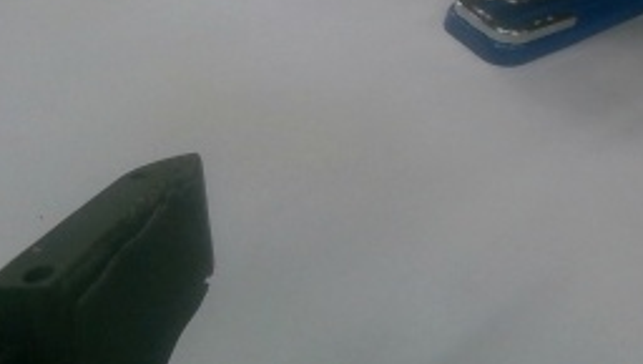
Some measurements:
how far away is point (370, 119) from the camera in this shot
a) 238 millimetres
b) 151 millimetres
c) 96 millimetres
a
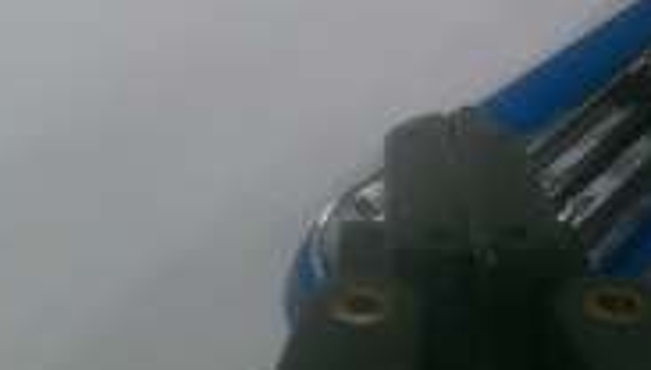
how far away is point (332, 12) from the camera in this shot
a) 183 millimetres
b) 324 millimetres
a
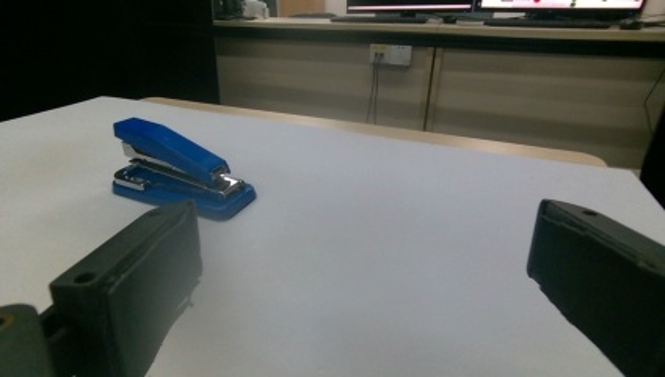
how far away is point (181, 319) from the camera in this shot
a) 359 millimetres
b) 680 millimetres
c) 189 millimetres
c
